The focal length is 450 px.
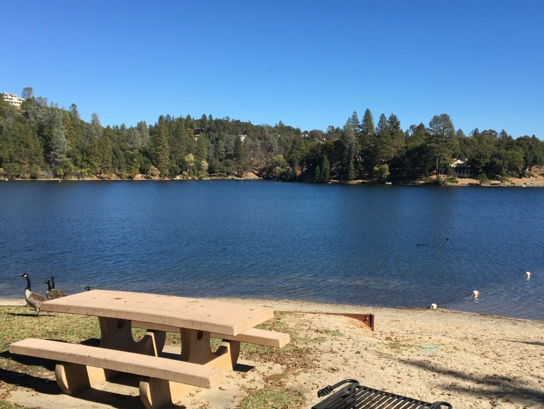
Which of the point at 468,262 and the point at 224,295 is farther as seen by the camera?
the point at 468,262

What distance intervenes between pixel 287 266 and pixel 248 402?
18.9m

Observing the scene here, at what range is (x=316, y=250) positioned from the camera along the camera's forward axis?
29862mm

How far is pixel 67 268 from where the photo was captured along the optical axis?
77.8 feet

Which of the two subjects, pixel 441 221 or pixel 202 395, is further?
pixel 441 221

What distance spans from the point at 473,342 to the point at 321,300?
843 centimetres

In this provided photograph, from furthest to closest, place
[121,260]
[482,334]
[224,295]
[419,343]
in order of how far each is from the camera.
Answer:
[121,260] > [224,295] > [482,334] > [419,343]

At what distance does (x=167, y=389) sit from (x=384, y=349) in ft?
15.1

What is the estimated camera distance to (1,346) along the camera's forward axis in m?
8.02

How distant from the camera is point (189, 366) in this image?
209 inches

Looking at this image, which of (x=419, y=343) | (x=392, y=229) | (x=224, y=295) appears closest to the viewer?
(x=419, y=343)

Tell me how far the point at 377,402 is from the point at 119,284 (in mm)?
18281

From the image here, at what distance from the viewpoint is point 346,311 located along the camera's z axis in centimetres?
1549

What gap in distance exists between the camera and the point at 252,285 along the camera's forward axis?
20.6 meters

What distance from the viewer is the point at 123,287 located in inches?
785

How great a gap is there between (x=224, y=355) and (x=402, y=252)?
24.6 metres

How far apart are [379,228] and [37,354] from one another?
37.7m

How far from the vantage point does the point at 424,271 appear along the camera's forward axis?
2416cm

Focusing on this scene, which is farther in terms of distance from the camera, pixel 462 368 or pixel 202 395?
pixel 462 368

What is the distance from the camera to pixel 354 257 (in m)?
27.6

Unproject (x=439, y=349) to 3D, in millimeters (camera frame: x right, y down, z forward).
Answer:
(3391, 2917, 9128)

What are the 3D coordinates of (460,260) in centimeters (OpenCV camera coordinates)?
(1152, 341, 2757)

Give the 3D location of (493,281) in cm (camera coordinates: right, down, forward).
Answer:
(1092, 378, 2216)
